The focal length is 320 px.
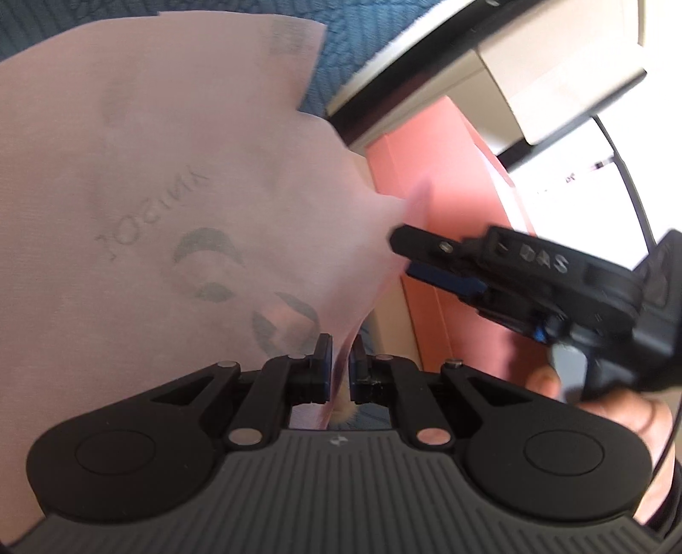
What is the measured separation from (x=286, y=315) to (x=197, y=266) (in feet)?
0.189

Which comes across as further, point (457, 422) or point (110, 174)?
point (110, 174)

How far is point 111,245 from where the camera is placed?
125 millimetres

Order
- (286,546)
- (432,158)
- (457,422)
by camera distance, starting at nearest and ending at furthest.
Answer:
(286,546), (457,422), (432,158)

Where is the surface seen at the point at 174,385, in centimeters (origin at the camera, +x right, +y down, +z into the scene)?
(-4.8, 3.1, 8.0)

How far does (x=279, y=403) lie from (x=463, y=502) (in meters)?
0.050

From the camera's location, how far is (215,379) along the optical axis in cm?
8.6

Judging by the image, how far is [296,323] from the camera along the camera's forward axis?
0.184 metres

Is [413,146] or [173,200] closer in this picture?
[173,200]

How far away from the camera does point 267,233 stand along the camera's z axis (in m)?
0.196

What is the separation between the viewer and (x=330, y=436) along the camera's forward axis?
0.062m

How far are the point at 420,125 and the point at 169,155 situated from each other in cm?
28.1

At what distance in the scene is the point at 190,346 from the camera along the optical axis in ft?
0.454

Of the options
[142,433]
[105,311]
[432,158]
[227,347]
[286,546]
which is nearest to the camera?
[286,546]

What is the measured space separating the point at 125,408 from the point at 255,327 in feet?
0.346

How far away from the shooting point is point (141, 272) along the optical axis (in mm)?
133

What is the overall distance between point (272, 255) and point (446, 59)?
246 mm

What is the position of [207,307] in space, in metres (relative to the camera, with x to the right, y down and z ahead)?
(-0.067, 0.016, 0.153)

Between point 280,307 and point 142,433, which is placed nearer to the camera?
point 142,433

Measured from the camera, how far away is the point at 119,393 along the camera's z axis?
105 mm

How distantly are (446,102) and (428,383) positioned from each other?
33.9 centimetres

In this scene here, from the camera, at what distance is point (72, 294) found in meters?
0.104

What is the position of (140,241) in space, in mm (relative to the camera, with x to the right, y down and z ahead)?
(-100, -17, 137)
